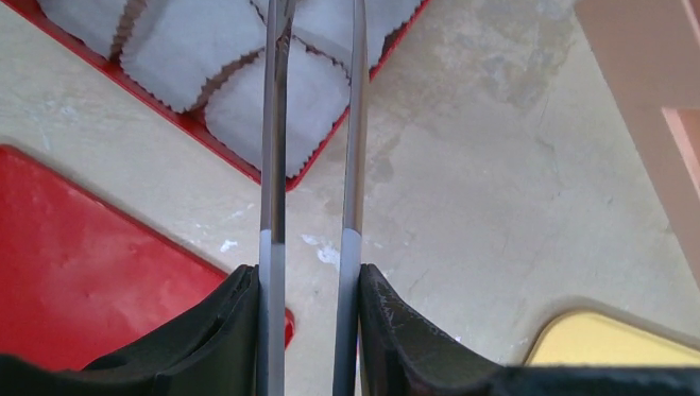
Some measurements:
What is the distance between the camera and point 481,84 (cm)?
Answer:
32 centimeters
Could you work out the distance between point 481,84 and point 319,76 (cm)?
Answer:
11 centimeters
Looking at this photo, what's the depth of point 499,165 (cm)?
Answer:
34 centimeters
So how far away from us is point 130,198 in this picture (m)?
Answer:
0.32 meters
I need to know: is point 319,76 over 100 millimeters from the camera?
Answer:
yes
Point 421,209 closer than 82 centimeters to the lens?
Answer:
yes
